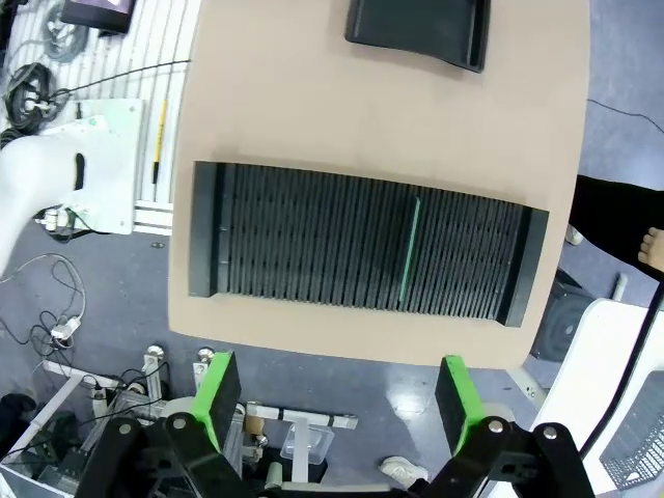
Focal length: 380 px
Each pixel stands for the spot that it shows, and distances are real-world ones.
point-to-point distance point x=264, y=368–point x=424, y=410 ... 31.5 in
point x=264, y=368 or the long black slotted rack @ x=312, y=250 farther away ... Point x=264, y=368
point x=60, y=457 ↔ the long black slotted rack @ x=312, y=250 distance ... 85.3 in
